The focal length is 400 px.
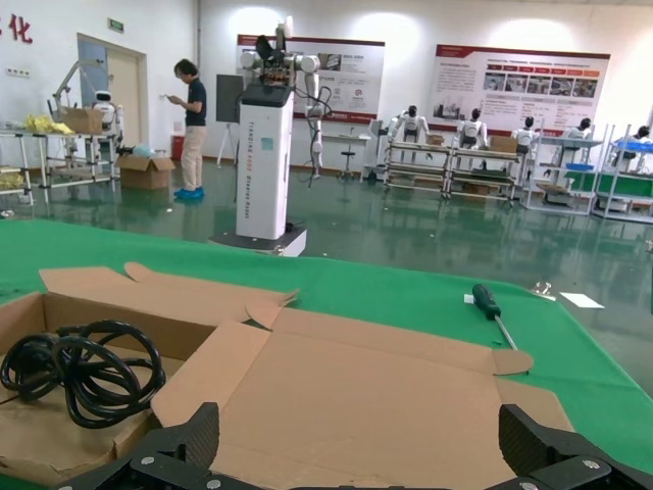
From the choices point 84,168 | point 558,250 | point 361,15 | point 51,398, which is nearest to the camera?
point 51,398

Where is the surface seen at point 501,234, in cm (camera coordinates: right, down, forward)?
(190.9, -14.6, 440.6)

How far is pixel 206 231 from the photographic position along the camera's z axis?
149.53 inches

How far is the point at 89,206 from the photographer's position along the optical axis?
425.7 cm

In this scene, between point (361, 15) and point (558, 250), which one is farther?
point (361, 15)

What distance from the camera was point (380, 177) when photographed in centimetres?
668.0

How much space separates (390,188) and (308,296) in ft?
19.32

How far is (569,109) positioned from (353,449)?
7108 millimetres

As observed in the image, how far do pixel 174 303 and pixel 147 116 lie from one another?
672.9 centimetres

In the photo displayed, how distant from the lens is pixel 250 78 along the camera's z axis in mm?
2590

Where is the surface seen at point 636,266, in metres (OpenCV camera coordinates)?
(2.859, 0.181, 3.675)

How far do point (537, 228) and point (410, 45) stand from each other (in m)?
3.48

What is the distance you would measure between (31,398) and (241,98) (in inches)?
91.55

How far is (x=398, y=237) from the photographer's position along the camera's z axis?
399.8 cm

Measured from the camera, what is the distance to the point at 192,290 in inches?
24.22

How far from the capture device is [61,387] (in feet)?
1.28

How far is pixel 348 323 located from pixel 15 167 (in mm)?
4869

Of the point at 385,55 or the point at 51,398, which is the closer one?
the point at 51,398

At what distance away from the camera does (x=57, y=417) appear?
0.35 meters

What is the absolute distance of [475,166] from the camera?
617.2 centimetres

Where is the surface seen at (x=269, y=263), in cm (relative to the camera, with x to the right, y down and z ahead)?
(-11.4, 3.2, 77.7)

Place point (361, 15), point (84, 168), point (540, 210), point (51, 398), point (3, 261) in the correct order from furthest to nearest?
point (361, 15) > point (540, 210) > point (84, 168) > point (3, 261) > point (51, 398)

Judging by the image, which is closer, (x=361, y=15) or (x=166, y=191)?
(x=166, y=191)
